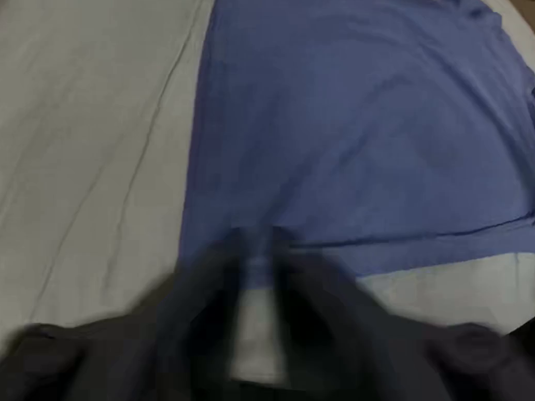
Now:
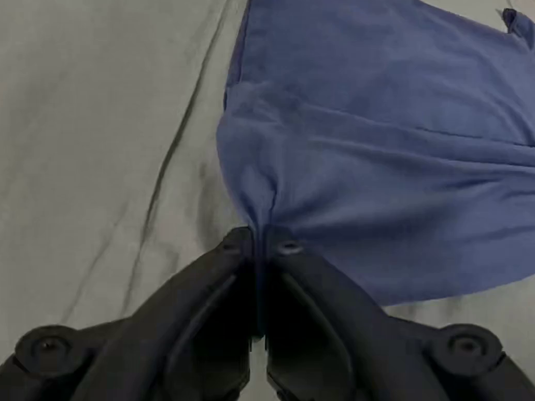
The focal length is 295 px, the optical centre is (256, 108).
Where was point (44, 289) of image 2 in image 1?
[87, 160]
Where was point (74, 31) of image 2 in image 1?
[103, 11]
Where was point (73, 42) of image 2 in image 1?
[103, 17]
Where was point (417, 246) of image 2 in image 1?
[343, 125]
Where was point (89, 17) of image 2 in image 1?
[112, 2]
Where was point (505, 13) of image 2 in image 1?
out of view
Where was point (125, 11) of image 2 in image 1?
out of view
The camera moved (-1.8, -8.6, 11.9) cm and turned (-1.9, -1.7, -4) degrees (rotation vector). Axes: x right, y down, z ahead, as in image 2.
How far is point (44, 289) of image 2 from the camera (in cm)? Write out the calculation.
Match in image 1: (87, 160)
Lens distortion: too large to triangulate
Estimated depth ≈ 13.3 cm
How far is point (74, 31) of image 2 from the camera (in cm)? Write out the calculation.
Match in image 1: (103, 11)
Lens distortion: too large to triangulate
Estimated depth ≈ 23.7 cm
